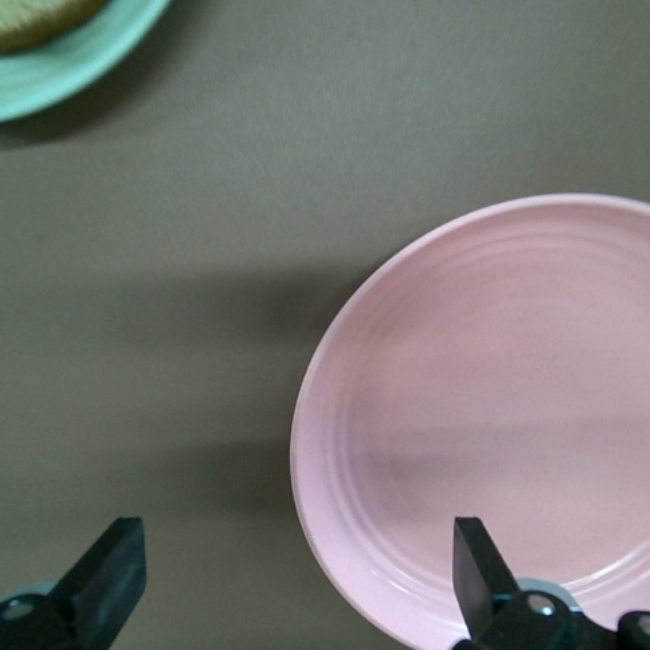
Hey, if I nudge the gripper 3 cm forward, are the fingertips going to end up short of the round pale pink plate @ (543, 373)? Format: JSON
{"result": true}

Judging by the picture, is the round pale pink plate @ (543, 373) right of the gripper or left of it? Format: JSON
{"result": "right"}

